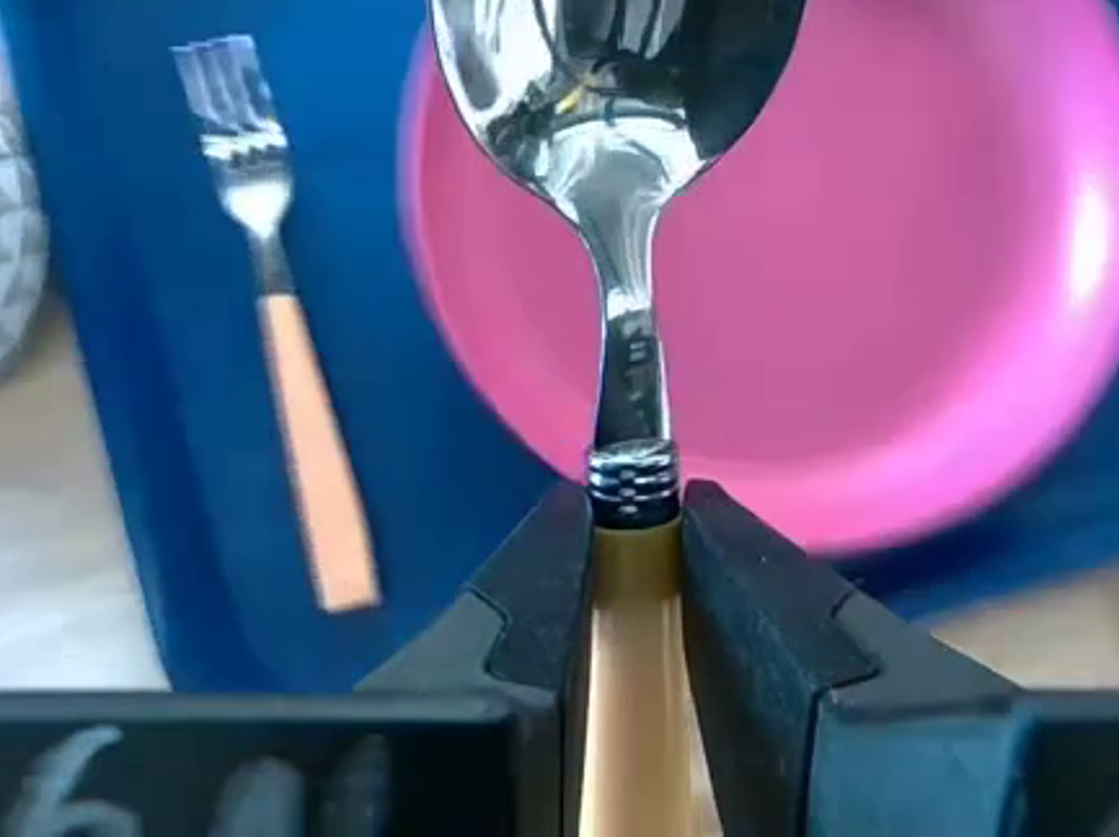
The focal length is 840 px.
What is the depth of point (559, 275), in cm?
29.4
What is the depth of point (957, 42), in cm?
31.1
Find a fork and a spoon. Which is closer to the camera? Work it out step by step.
Fork: pixel (228, 91), depth ≈ 30.7 cm
Spoon: pixel (618, 11), depth ≈ 9.1 cm
Comparison: 9.1 < 30.7
Closer: spoon
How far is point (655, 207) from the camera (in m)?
0.10
